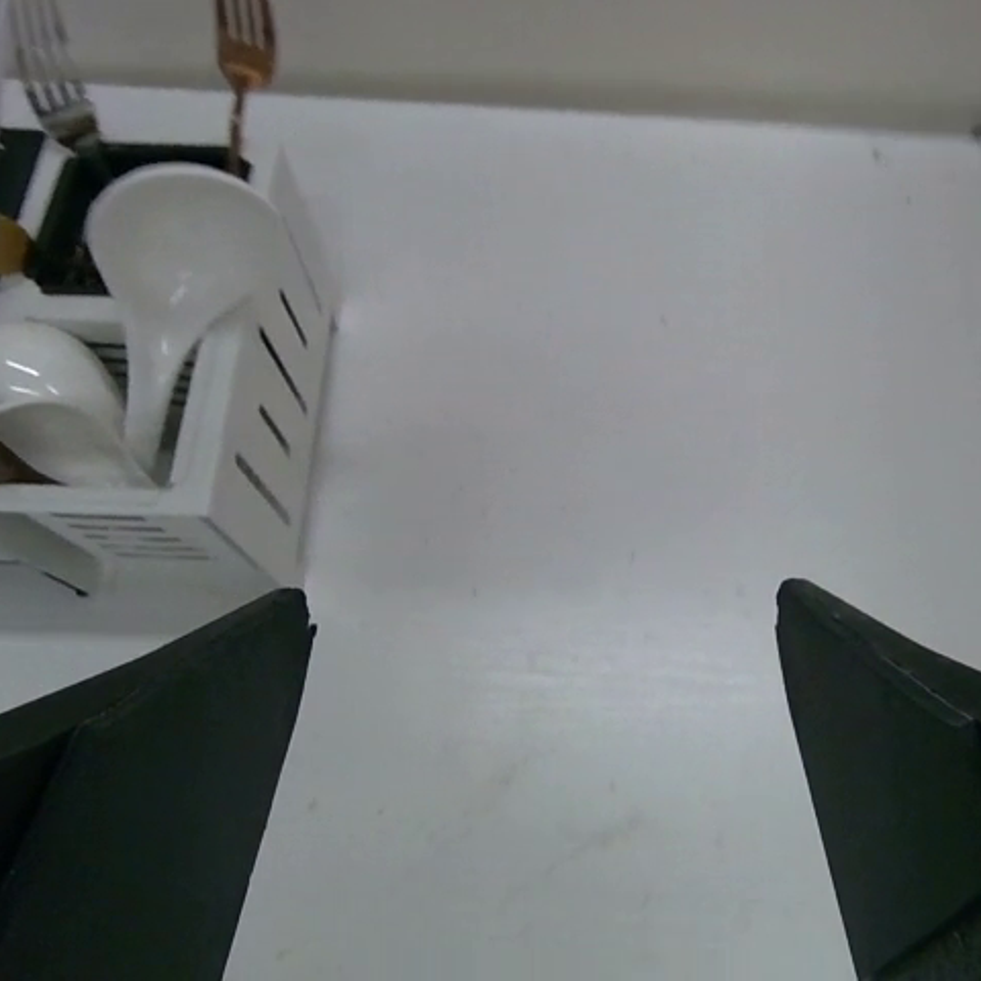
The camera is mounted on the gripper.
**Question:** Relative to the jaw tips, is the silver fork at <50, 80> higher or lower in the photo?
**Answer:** Higher.

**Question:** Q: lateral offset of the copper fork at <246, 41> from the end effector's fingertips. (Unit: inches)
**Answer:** 5.2 in left.

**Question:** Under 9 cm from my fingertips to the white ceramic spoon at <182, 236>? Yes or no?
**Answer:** No.

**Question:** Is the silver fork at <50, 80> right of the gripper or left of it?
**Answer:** Left.

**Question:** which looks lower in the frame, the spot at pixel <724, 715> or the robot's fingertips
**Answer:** The spot at pixel <724, 715>.

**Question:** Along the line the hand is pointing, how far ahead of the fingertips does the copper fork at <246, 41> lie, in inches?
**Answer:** 11.4 in.

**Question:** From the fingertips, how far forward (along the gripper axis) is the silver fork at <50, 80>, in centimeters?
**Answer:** 27.8 cm.

